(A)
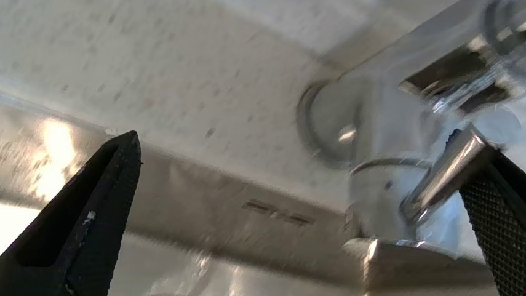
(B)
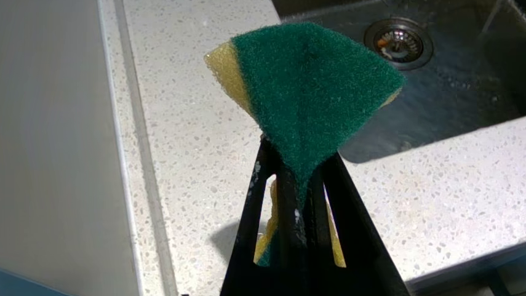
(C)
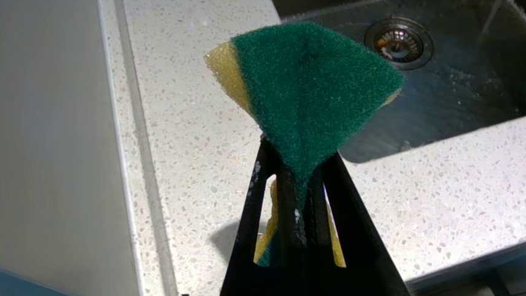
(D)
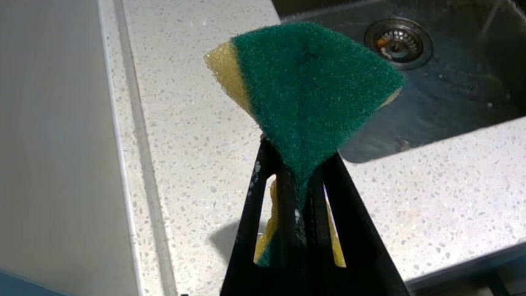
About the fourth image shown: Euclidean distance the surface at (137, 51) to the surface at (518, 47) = 563 millimeters
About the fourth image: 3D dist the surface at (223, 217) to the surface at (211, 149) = 46 millimeters
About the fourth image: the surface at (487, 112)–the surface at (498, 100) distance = 30 millimeters
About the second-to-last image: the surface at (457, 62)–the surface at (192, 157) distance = 467 millimeters
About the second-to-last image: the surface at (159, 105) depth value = 270 millimeters
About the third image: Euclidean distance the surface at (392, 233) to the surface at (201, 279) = 122 millimeters
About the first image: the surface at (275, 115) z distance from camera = 226 millimeters
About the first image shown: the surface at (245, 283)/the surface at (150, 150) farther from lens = the surface at (245, 283)
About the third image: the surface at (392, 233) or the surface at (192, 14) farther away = the surface at (192, 14)
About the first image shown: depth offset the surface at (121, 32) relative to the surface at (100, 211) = 107 millimeters
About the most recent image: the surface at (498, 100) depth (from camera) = 549 millimeters
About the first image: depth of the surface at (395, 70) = 178 millimeters
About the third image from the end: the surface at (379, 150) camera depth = 498 millimeters
